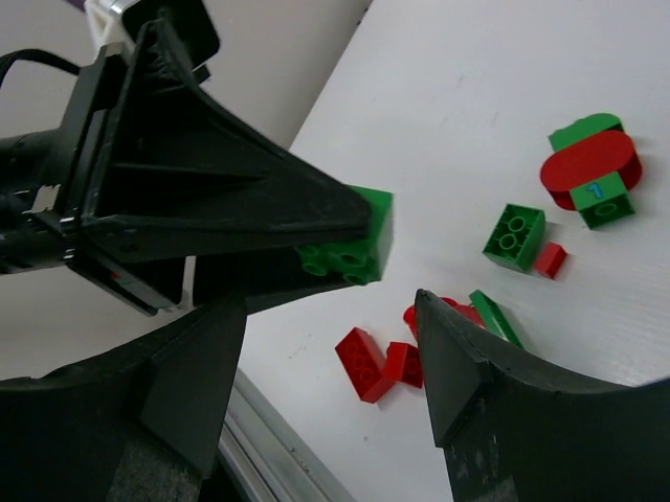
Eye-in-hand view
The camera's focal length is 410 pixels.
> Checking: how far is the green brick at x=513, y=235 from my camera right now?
Approx. 323 mm.
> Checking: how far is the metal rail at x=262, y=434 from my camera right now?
Approx. 452 mm.
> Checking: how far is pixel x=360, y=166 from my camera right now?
Approx. 537 mm.
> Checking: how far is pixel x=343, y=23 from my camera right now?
Approx. 776 mm.
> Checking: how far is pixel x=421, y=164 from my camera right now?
Approx. 462 mm.
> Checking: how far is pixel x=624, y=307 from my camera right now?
Approx. 270 mm.
